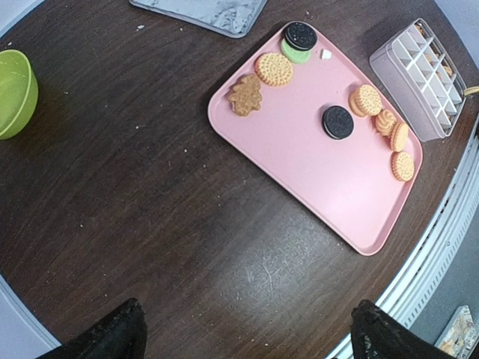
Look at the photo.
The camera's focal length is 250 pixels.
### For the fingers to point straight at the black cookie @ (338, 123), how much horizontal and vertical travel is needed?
right by 4.7 inches, up by 1.4 inches

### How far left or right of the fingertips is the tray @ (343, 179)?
right by 5.0 inches

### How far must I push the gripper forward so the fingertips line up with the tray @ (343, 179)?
9.2 inches

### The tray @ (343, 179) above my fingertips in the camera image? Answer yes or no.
yes

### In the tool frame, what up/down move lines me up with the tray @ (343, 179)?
down by 1.4 inches

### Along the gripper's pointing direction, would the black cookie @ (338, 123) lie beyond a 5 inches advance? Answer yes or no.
yes

